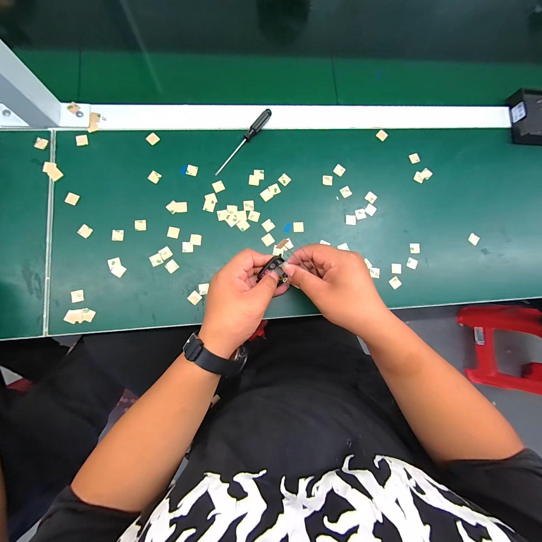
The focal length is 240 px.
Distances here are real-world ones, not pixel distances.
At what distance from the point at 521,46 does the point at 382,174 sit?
1.320m

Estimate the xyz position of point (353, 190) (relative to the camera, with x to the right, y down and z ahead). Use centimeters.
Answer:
(13.2, -13.0, 37.8)

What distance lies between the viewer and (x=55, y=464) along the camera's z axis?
0.414 meters

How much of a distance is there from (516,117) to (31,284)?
80.7cm

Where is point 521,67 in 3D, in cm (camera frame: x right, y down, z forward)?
(42.4, -34.5, 39.9)

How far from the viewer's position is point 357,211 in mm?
376

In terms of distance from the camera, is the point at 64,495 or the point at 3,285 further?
the point at 3,285

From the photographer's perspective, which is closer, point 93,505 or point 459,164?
point 93,505

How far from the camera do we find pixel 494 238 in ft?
1.268

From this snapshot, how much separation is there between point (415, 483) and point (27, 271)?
0.513m

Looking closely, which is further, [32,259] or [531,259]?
[531,259]

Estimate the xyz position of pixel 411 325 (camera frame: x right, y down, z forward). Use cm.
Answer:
(63.9, 24.8, 106.9)

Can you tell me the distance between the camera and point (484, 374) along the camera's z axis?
1024mm

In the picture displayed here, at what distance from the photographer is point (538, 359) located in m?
1.083

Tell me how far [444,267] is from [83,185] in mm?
569

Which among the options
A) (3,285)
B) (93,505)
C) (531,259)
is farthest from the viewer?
(531,259)

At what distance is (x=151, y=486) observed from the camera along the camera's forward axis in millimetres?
252

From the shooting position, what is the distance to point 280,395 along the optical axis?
0.316m

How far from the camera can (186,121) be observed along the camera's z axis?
1.231 ft

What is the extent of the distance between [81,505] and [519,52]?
1.877 meters

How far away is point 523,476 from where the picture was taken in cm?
23.5

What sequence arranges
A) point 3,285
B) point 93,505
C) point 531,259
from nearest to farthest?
point 93,505
point 3,285
point 531,259

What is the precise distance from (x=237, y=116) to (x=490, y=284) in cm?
49.8
